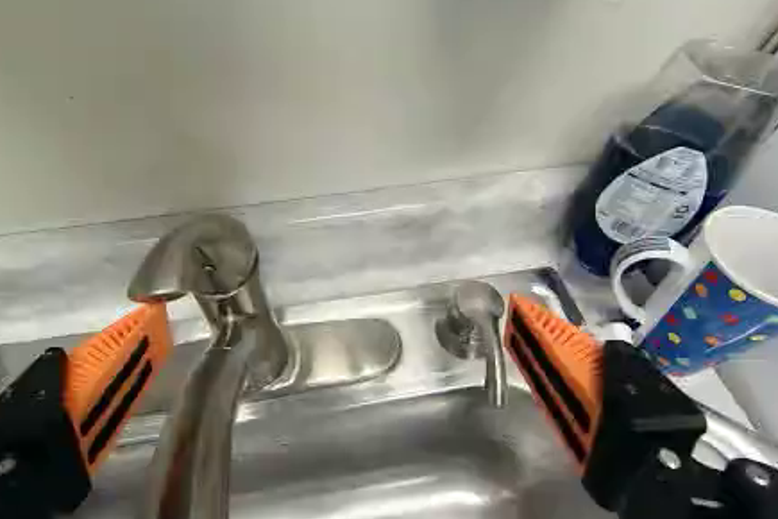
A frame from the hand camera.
How long do you think the soap bottle is?
About 8.3 inches
To grasp the soap bottle, what opening width is needed?
About 3.4 inches
When you look at this picture and think about how far things are from the camera, which would you say is nearer, the faucet located at (206, 260) or the soap bottle?
The faucet
